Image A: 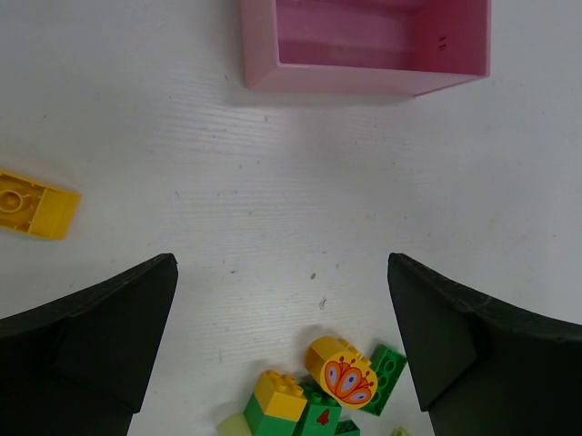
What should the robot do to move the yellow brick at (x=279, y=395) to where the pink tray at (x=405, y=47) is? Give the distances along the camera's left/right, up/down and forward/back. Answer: Right: 0.110 metres, up: 0.290 metres, forward: 0.039 metres.
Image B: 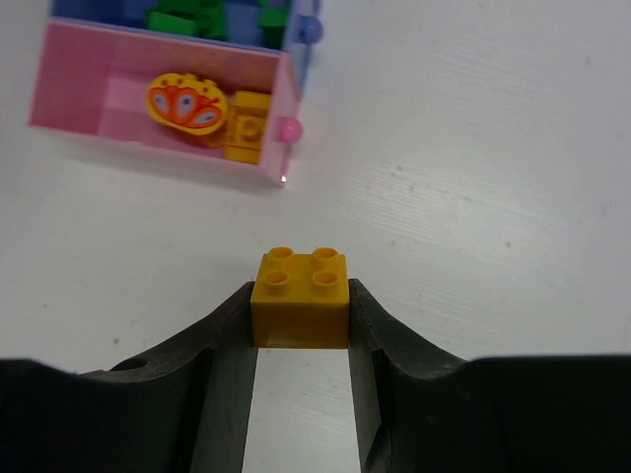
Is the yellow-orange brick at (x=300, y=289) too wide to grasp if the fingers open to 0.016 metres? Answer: Yes.
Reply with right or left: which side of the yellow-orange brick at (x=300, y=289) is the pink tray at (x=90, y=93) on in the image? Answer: Left.
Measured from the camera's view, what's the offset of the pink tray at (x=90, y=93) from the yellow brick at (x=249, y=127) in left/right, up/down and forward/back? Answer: Left: 0.127 metres, up: 0.030 metres, forward: 0.008 metres.
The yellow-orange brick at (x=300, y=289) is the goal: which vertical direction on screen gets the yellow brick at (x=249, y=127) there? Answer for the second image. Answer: Down.
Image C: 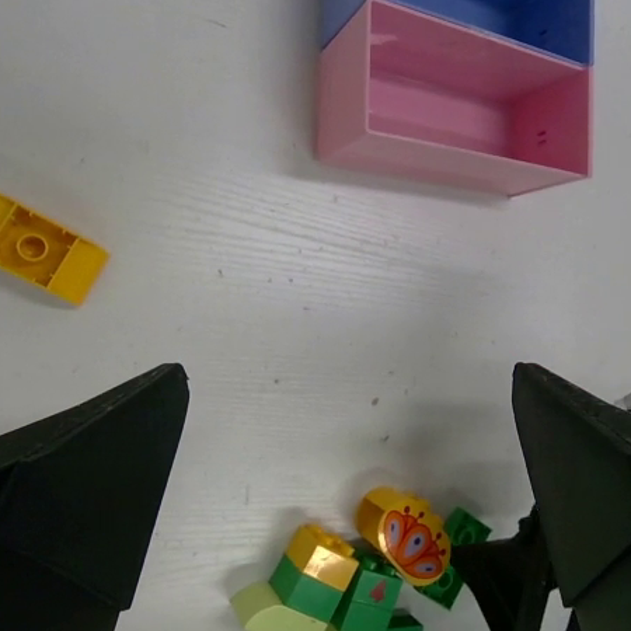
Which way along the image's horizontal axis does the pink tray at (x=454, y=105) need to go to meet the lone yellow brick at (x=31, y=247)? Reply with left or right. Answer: Left.
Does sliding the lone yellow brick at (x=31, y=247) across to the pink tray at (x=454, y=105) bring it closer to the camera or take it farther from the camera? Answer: Farther.
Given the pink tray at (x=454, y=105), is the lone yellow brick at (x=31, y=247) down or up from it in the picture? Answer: Down.
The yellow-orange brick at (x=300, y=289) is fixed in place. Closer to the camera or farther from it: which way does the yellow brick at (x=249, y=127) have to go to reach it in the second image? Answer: Closer.
